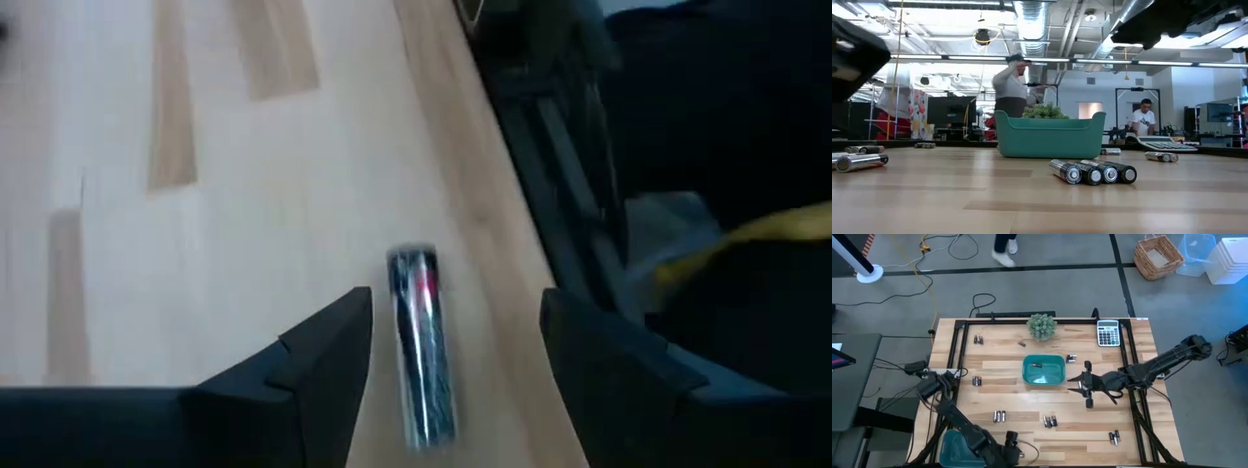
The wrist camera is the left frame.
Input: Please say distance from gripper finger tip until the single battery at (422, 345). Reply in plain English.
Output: Distance from the claw tips to the single battery at (422, 345) is estimated at 1.3 cm.
